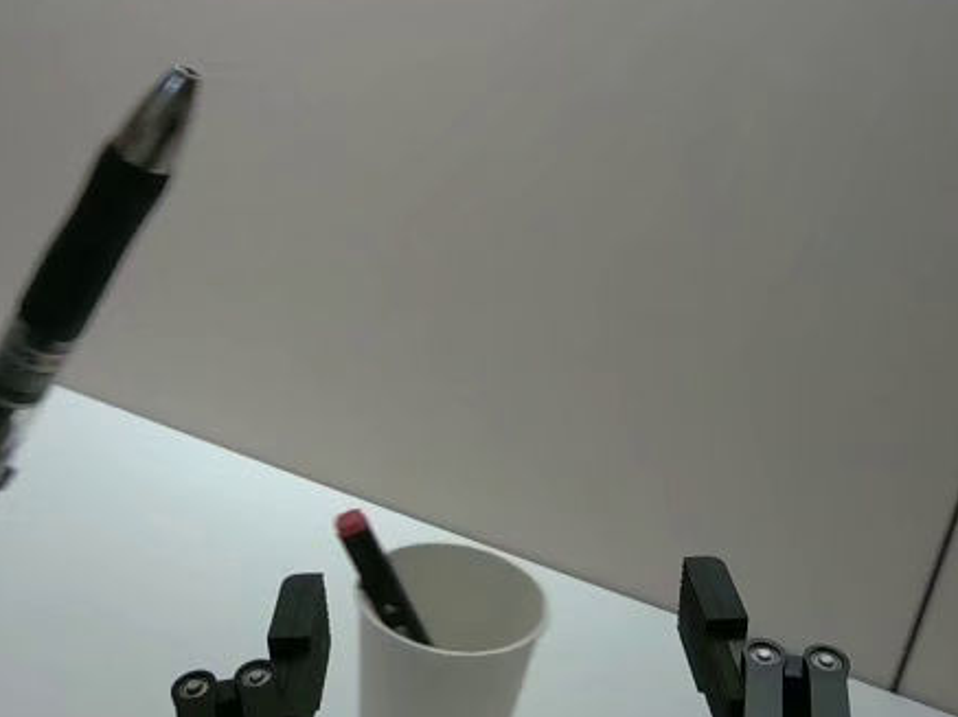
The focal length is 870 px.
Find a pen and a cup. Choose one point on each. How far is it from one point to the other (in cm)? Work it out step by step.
Pen: pixel (382, 584), depth ≈ 37.6 cm
Cup: pixel (435, 700), depth ≈ 35.8 cm
Gap in the image plane ≈ 5.0 cm
Depth gap = 37.6 − 35.8 = 1.8 cm
Straight-line distance = √(gap in the image plane² + depth gap²) = √(5.0² + 1.8²) = 5.3 cm
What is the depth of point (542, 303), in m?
0.59
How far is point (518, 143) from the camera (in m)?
0.57
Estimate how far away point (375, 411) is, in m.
0.67
